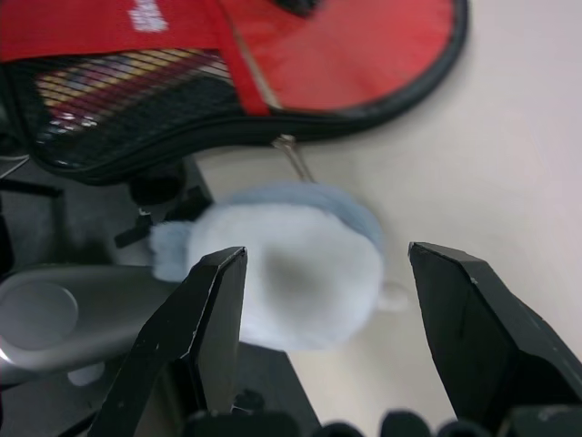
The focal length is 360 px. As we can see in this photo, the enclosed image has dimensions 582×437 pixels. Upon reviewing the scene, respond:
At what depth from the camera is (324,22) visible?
0.217m

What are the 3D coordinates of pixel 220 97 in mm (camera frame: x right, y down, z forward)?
(-36, -67, 198)

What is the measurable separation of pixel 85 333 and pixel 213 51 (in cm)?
26.1

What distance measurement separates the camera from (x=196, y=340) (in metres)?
0.062

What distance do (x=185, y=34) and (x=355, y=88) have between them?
10.3cm

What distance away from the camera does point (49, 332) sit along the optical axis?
0.952ft

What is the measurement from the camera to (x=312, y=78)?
0.207 metres

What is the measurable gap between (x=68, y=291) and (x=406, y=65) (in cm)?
32.2

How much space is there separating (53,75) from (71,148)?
1.72 inches

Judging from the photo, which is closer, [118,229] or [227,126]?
[227,126]

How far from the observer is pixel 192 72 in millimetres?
200

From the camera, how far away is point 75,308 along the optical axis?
309 mm

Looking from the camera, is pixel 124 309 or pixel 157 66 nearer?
pixel 157 66

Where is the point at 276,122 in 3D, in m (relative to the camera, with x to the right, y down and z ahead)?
(-0.005, -0.053, 0.197)

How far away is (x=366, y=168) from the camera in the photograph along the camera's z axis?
0.205 meters

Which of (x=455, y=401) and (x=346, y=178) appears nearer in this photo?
(x=455, y=401)

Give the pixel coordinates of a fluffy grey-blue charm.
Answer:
(292, 263)

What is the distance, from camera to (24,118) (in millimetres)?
188
